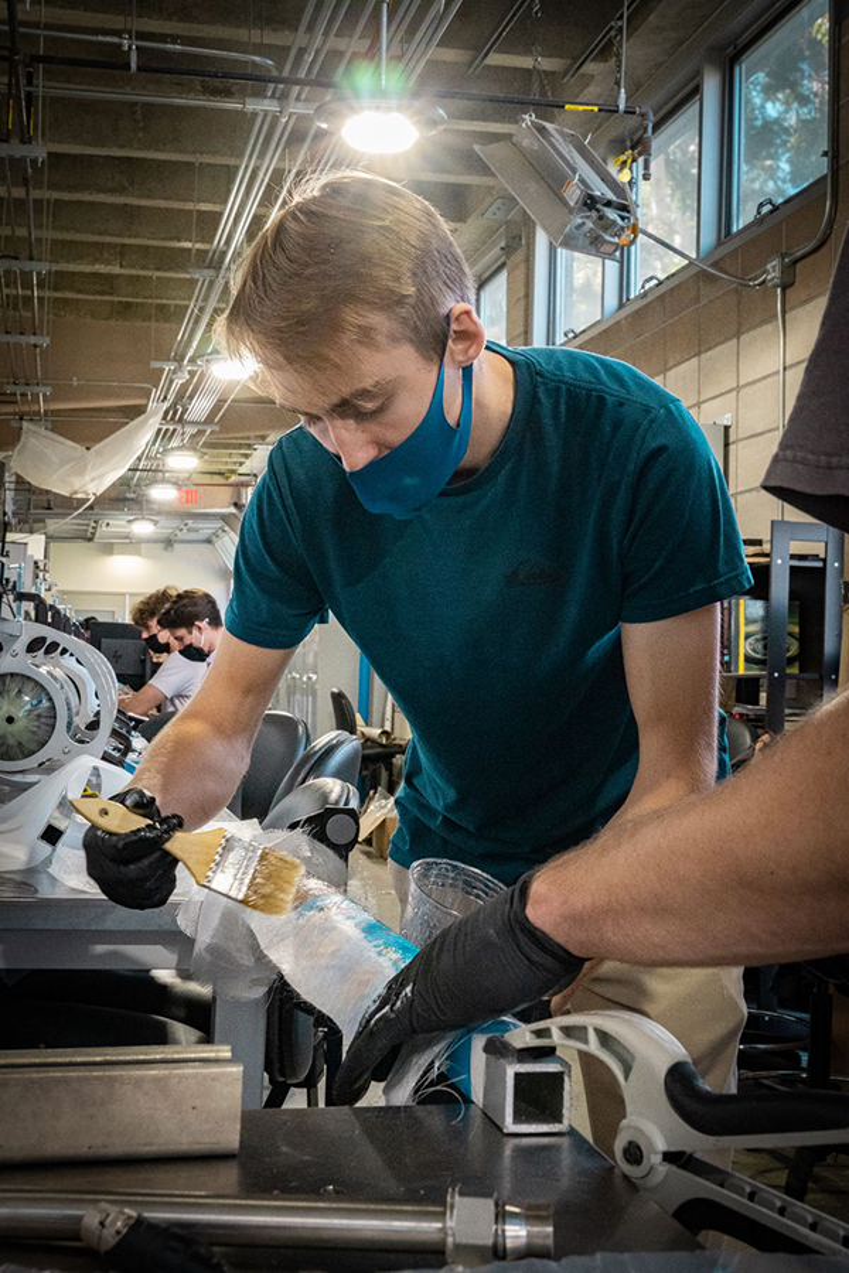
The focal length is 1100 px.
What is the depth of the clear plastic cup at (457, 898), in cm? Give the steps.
Edge pixels: (402, 936), (489, 875)
Actual span: about 11.4 cm
Span in pixels = sqrt((489 - 402)^2 + (936 - 875)^2) = 106 px
Depth = focal length * actual span / span in pixels = 1100 * 11.4 / 106 = 118.3 cm
